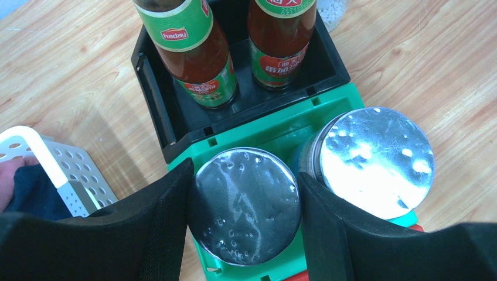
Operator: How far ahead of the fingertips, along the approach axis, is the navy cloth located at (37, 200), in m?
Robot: 0.015 metres along the approach axis.
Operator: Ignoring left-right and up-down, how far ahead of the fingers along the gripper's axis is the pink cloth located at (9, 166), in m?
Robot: 0.038 metres ahead.
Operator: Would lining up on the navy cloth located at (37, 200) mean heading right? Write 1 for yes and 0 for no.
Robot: 0
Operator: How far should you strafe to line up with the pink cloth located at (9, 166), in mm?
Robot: 211 millimetres to the left, more or less.
